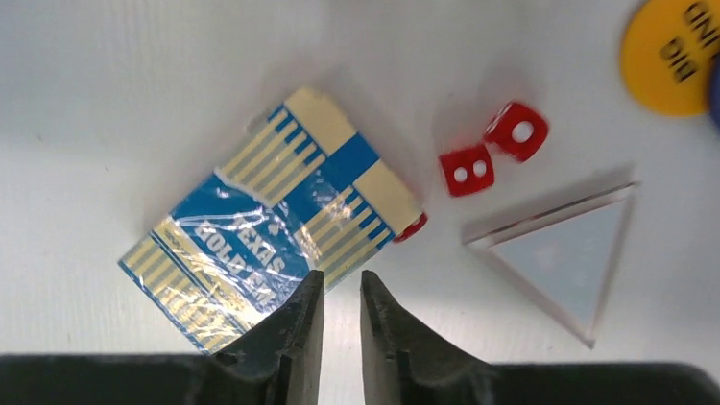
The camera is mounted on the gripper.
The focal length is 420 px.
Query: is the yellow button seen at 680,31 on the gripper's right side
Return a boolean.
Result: true
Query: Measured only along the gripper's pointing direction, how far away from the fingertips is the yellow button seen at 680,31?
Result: 70 mm
